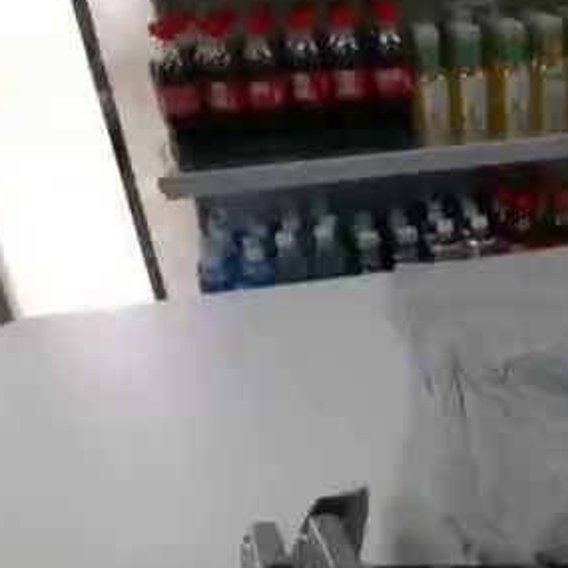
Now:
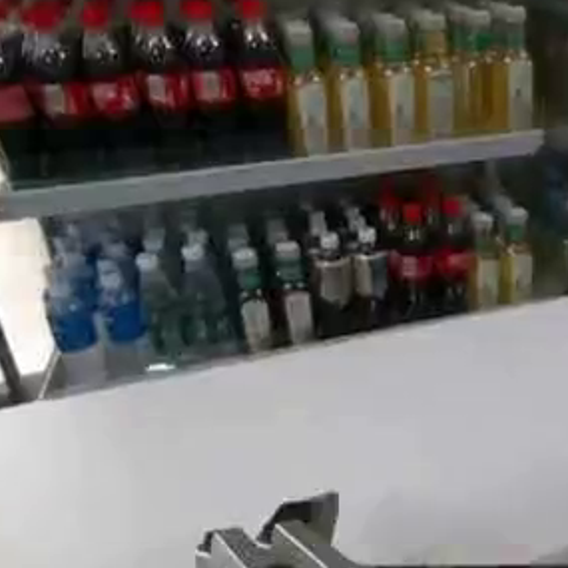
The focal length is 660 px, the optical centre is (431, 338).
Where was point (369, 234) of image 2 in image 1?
[481, 221]
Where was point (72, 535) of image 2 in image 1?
[248, 367]
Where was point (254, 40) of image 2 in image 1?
[388, 43]
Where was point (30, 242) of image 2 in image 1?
[191, 220]
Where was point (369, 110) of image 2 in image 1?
[487, 106]
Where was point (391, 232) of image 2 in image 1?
[502, 220]
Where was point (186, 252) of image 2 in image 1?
[318, 232]
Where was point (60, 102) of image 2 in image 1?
[223, 98]
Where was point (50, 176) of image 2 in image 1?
[212, 161]
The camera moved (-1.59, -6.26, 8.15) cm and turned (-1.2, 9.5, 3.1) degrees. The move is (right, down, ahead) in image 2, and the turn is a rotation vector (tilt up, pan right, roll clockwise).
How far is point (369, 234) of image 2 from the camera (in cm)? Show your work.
Same point in image 1: (481, 221)
Lens distortion: small
Corrected for the turn = (481, 221) rotated by (1.2, -9.5, -3.1) degrees = (365, 207)
Parallax in y = 207 - 234 = -27 px
Pixels from centre = 207 - 338 = -131 px
Depth = (focal length · move down - pixels from centre · move ahead) / parallax = (660 · (-6.26) - (-131) · 8.15) / (-27) = (-4131.6 - (-1067.65)) / (-27) = -3063.95 / (-27) = 113.5 cm
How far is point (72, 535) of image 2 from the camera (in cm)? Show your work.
Same point in image 1: (248, 367)
Lens distortion: small
Corrected for the turn = (248, 367) rotated by (1.2, -9.5, -3.1) degrees = (125, 368)
Parallax in y = 368 - 535 = -167 px
Pixels from centre = 368 - 338 = 30 px
Depth = (focal length · move down - pixels from centre · move ahead) / parallax = (660 · (-6.26) - 30 · 8.15) / (-167) = (-4131.6 - 244.5) / (-167) = -4376.1 / (-167) = 26.2 cm
